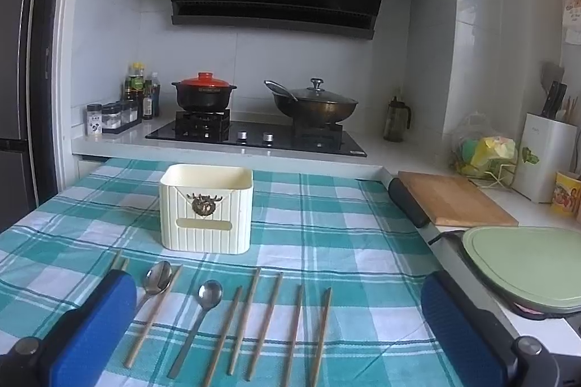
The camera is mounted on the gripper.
To get the wooden board at (450, 200) out of the picture by the longest sideways route, do I slide it left or right?
[A] left
[B] right
A
Is a leftward sweep from the image centre the one that risks meeting the wooden board at (450, 200)?
[A] no
[B] yes
A
